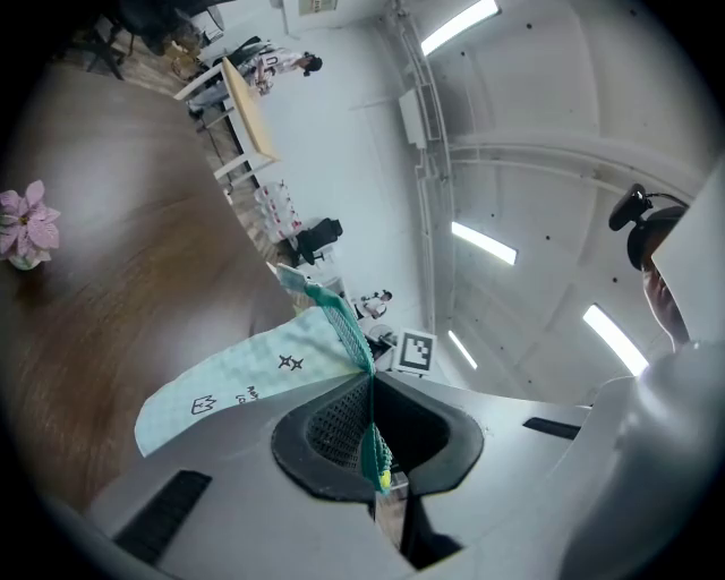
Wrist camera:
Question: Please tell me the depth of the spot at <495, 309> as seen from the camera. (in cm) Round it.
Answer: ~350 centimetres.

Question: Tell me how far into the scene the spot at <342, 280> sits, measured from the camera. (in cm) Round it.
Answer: ~379 centimetres.

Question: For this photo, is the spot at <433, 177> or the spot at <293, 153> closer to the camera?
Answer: The spot at <293, 153>.

